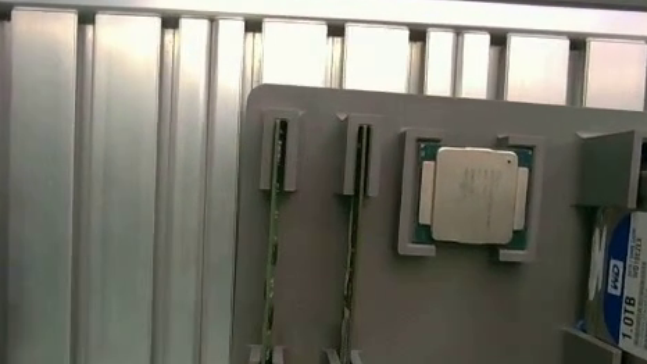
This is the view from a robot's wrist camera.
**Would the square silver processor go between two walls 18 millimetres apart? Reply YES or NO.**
NO

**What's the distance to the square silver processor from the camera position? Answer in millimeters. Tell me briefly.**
From the viewpoint of this photo, the square silver processor is 248 millimetres away.

